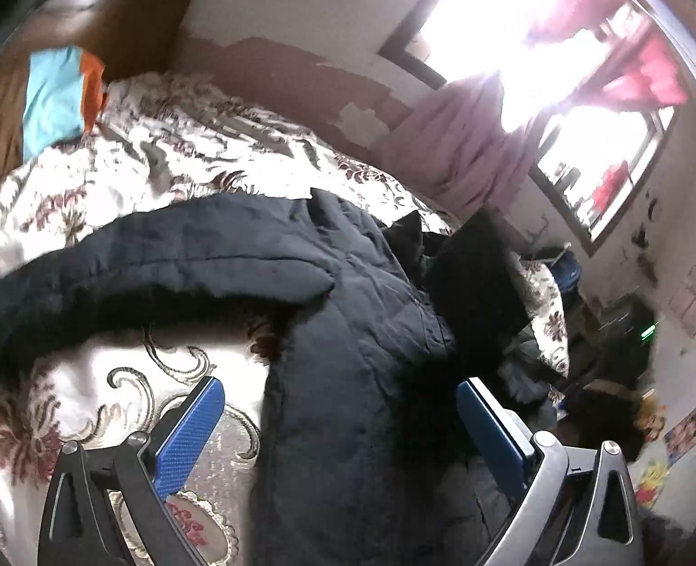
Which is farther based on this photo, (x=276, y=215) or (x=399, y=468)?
(x=276, y=215)

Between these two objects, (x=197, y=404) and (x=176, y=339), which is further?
(x=176, y=339)

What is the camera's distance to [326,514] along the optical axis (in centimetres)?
13.0

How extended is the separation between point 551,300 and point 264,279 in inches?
52.32

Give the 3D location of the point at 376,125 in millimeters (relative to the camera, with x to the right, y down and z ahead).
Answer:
(120, -647, 1021)

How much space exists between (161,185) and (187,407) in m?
0.45

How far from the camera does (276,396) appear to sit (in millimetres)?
169

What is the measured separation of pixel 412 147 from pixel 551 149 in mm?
792

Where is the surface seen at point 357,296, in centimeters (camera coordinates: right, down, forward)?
(1.0, 1.4, 29.4)

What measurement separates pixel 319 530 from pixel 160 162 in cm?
59.2

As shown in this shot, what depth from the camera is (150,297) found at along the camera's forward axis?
15.5 cm

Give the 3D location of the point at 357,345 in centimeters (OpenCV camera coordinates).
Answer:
(0.8, 5.4, 24.1)

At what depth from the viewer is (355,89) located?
3.061 ft

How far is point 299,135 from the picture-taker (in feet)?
2.63

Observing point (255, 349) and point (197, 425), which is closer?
point (197, 425)

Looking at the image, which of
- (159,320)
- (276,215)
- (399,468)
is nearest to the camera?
(159,320)

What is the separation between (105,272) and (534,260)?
168.3cm

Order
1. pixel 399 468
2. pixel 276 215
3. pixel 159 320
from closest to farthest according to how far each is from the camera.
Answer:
pixel 159 320 → pixel 399 468 → pixel 276 215

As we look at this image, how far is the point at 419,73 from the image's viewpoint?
88.2cm

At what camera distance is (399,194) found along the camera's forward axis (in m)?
0.86

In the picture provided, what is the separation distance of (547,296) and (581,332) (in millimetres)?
634

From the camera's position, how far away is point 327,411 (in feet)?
0.58

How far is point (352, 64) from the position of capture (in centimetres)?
86.5
